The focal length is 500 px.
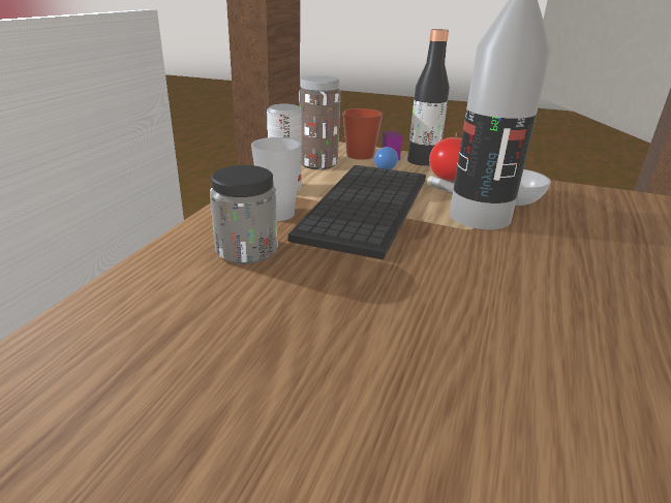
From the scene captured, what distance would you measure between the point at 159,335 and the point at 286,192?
29.3 cm

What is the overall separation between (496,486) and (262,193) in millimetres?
376

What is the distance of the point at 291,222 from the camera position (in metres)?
0.712

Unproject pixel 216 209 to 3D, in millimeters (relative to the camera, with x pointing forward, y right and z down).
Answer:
(573, -139, -50)

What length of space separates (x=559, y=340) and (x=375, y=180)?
1.369 feet

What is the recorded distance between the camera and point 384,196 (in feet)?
2.503

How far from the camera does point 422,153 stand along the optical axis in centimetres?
93.9

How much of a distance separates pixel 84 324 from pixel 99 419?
0.138 m

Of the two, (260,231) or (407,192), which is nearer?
(260,231)

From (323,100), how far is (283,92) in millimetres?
1519

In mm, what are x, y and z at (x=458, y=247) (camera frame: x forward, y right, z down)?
(662, 161, -6)

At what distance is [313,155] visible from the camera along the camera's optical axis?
89.6 centimetres

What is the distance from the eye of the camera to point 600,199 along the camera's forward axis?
82.5 centimetres

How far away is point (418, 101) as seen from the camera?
90.7 cm

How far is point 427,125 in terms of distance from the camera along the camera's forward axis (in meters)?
0.914

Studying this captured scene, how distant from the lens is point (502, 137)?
0.650 m

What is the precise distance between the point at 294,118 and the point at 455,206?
271 millimetres

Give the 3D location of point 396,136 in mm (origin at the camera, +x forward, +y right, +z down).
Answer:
(952, 115, -218)

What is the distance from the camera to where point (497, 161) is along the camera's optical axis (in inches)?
26.17

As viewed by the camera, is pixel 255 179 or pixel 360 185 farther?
pixel 360 185
